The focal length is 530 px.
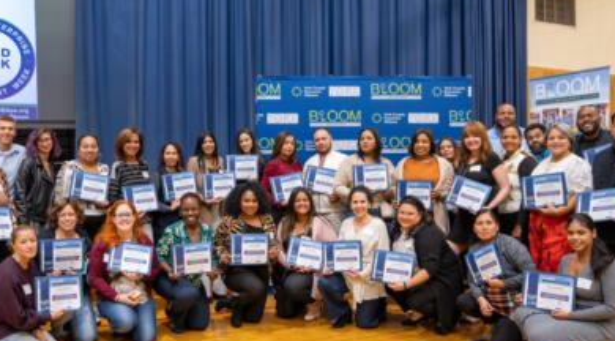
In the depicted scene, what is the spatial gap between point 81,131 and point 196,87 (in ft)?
4.78

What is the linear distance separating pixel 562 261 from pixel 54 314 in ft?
10.5

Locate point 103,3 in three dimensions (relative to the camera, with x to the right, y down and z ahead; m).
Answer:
(-2.36, -1.92, 5.94)

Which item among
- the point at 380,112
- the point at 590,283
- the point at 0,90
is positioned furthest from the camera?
the point at 380,112

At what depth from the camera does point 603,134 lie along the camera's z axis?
452cm

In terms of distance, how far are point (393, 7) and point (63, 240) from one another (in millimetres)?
5732

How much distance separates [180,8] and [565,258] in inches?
194

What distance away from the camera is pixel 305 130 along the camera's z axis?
6206mm

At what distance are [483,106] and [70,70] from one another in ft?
19.4

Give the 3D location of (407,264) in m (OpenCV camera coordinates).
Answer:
(0.74, 0.70, 3.96)

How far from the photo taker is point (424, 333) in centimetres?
406

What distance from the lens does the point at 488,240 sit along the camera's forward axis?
3819mm

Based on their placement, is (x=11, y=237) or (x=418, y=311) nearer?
(x=11, y=237)

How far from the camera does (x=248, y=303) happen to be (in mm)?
4264

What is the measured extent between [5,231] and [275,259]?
2.03m

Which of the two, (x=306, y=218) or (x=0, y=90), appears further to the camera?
(x=0, y=90)

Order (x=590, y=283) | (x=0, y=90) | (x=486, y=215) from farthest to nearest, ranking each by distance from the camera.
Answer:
(x=0, y=90), (x=486, y=215), (x=590, y=283)

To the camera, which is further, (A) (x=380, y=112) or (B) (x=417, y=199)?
(A) (x=380, y=112)

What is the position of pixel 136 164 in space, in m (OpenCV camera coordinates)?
(-1.50, -0.05, 4.50)

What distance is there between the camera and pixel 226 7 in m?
6.57

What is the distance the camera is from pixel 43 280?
10.5 ft

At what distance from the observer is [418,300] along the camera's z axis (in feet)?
13.4

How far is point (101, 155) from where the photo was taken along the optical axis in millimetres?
5900
